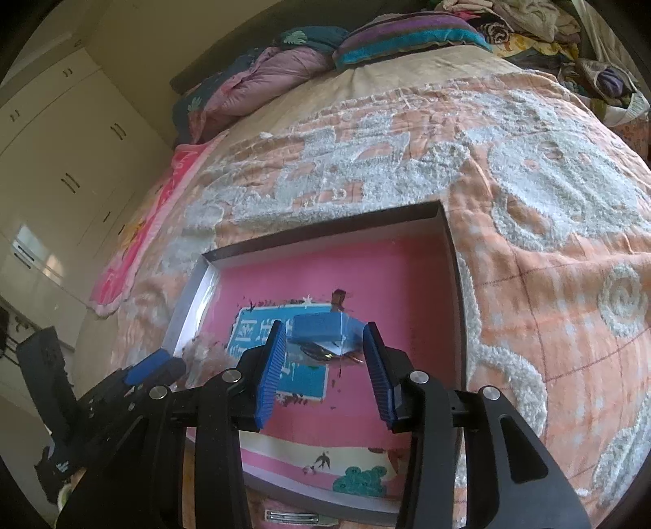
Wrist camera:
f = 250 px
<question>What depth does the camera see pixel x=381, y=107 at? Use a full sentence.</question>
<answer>The depth of pixel x=381, y=107 is 41.4 cm.</answer>
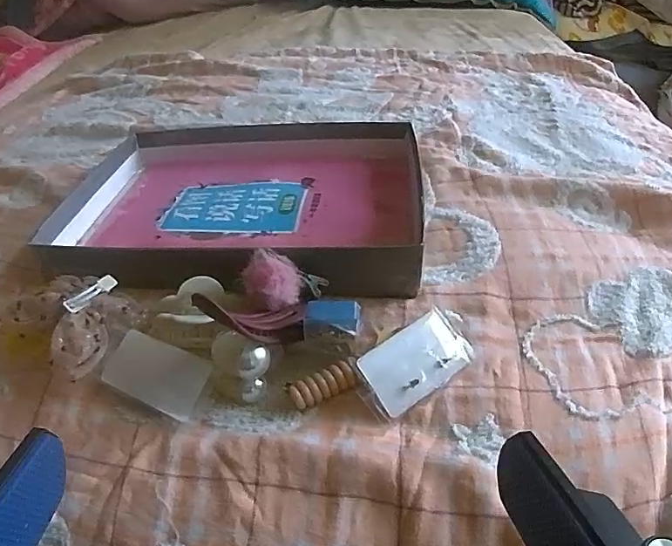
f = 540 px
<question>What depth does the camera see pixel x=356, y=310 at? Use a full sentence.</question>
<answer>The depth of pixel x=356, y=310 is 31.1 cm.</answer>
